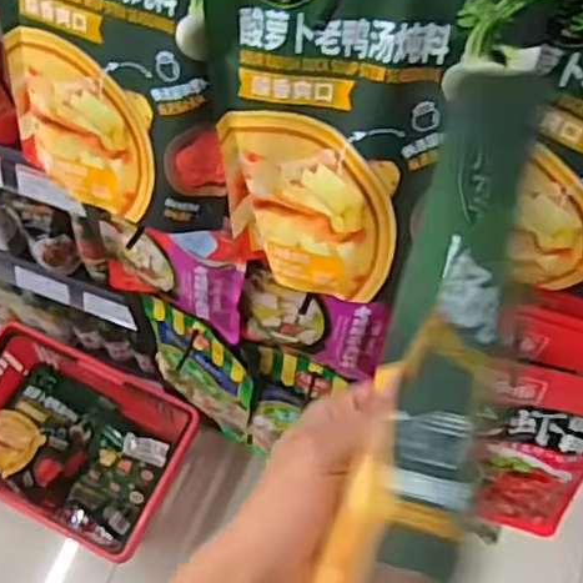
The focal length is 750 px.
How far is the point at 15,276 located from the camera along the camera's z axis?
1104 mm

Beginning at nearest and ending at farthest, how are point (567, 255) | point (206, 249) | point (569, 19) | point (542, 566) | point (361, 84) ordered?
point (569, 19), point (361, 84), point (567, 255), point (206, 249), point (542, 566)

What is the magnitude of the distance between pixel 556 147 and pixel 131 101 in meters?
0.27

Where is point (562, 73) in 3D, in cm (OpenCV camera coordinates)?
(14.3, -11.6, 41.9)

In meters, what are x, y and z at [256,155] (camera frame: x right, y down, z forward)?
(-0.024, -0.087, 0.485)

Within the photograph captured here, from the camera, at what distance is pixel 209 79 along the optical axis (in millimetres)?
463

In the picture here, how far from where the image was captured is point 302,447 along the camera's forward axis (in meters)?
0.37

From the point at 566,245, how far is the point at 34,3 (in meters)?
0.38

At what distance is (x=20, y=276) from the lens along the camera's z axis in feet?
3.62

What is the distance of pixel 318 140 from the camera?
1.522 ft

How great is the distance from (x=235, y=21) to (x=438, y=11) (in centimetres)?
11.2

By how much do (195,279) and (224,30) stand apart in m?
0.34

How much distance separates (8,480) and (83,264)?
0.49 metres

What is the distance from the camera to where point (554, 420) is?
0.62 meters

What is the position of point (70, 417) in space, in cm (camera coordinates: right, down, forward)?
(-42.4, 24.1, 139.6)

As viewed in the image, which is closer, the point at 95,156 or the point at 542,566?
the point at 95,156

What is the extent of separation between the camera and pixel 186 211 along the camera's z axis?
54.6 centimetres

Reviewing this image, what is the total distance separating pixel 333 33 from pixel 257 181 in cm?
11.0

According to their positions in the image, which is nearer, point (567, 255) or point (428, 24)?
point (428, 24)

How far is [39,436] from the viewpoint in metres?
1.35

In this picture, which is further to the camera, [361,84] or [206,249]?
[206,249]

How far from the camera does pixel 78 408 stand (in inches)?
55.73

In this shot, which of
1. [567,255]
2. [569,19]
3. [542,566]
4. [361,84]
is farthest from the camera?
[542,566]
